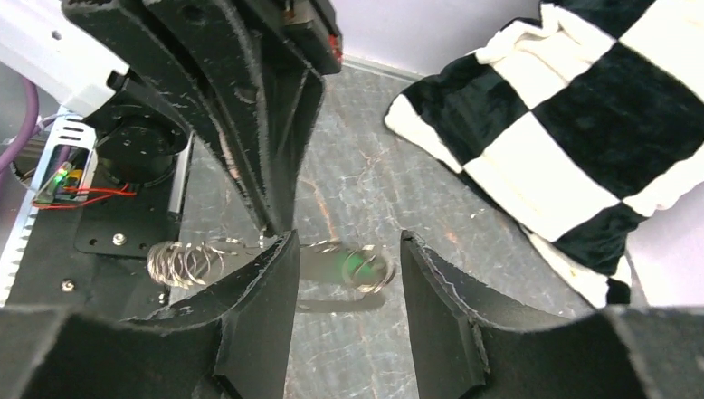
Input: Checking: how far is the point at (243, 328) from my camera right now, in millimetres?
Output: ~72 mm
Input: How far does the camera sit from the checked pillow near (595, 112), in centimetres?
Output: ~45.6 cm
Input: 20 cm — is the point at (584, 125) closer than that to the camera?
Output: no
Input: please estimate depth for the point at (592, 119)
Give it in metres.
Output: ~0.460 m
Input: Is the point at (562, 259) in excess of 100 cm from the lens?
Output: no
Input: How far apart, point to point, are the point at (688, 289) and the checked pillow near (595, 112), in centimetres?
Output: ~36.9 cm
